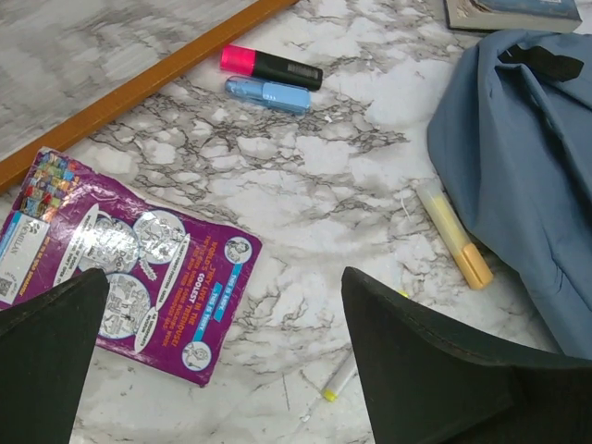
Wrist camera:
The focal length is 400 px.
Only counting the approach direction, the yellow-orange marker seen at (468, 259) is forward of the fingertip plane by 14.3 cm.
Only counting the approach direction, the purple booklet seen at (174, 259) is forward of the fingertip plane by 11.0 cm.
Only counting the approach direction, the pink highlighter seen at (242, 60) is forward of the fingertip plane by 29.4 cm.
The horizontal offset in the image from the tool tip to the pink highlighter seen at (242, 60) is 1.0 cm to the right.
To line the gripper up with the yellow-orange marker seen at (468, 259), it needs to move 23.0 cm to the right.
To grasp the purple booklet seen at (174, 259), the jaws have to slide left.
